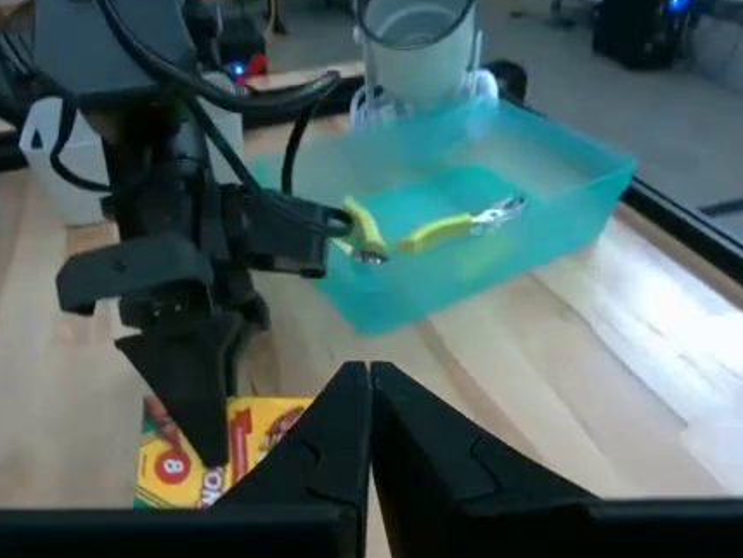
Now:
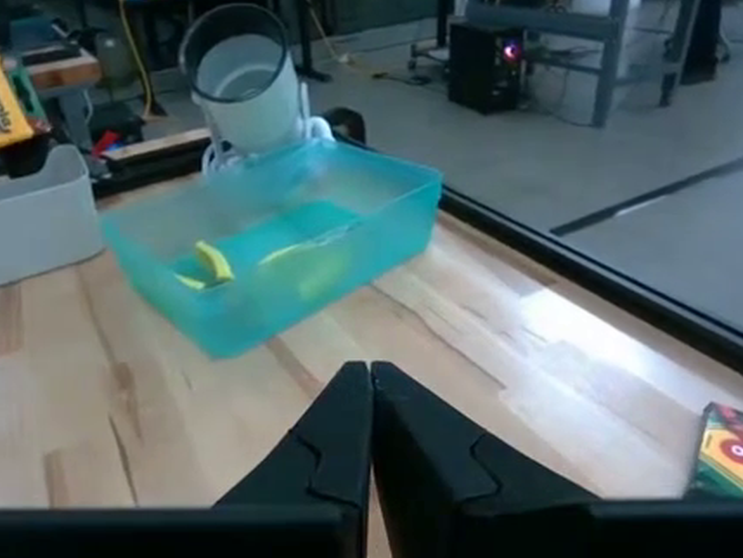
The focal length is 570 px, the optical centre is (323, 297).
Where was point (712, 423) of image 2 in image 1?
out of view
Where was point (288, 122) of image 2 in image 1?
[455, 75]
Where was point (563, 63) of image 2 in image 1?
[740, 18]
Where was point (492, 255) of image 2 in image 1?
[674, 260]
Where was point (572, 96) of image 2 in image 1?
[742, 59]
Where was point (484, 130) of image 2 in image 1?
[627, 88]
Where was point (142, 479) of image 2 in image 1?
hidden
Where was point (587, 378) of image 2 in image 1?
out of view
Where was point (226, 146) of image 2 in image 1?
[377, 90]
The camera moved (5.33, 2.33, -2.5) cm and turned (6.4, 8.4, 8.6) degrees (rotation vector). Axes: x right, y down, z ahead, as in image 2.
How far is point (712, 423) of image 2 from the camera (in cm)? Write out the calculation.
Match in image 1: out of view, so can't triangulate
Depth ≈ 30.9 cm
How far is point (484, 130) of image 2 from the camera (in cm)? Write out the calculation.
Match in image 1: (627, 88)
Lens distortion: small
Without the rotation = (627, 88) rotated by (-6.4, -8.4, -8.6) degrees = (492, 135)
Shift in x = 492 - 484 = 8 px, too small to triangulate
Depth ≈ 320.2 cm
